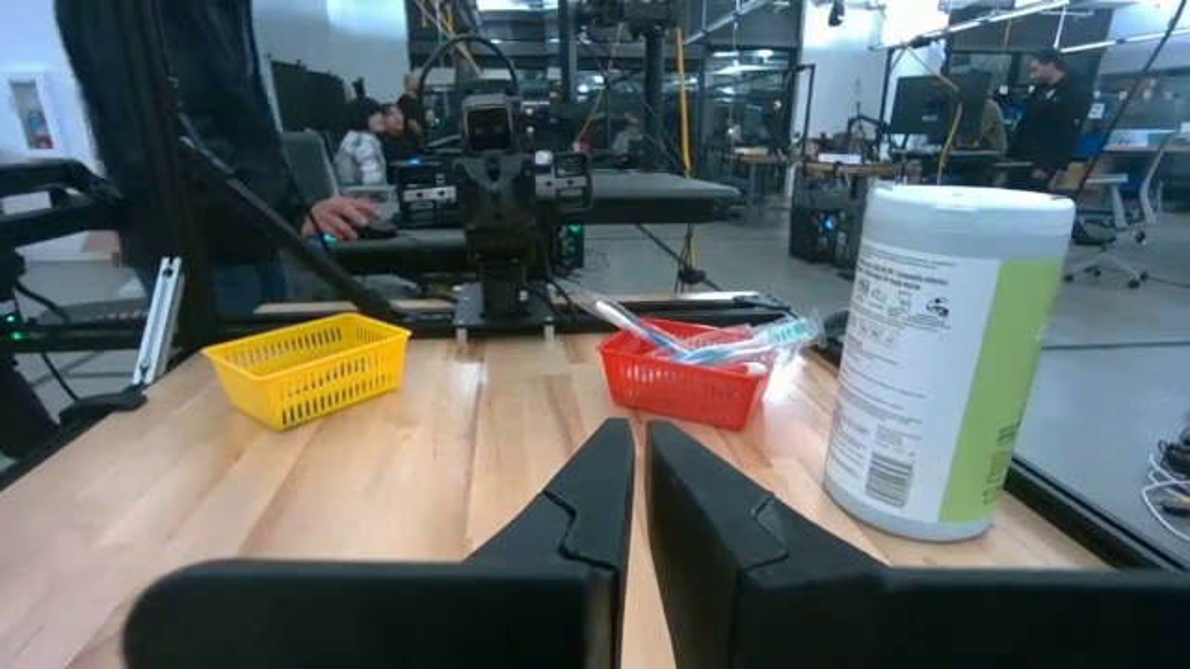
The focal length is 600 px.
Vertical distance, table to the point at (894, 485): 3.8 centimeters
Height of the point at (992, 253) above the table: 18.8 centimeters
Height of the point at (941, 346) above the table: 13.3 centimeters
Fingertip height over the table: 19.8 centimeters
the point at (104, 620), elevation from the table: 0.0 centimeters
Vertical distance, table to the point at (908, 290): 16.2 centimeters
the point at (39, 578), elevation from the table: 0.0 centimeters
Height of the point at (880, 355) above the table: 11.8 centimeters
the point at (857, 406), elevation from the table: 7.9 centimeters
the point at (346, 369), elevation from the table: 3.8 centimeters
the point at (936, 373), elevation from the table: 11.6 centimeters
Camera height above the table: 25.3 centimeters
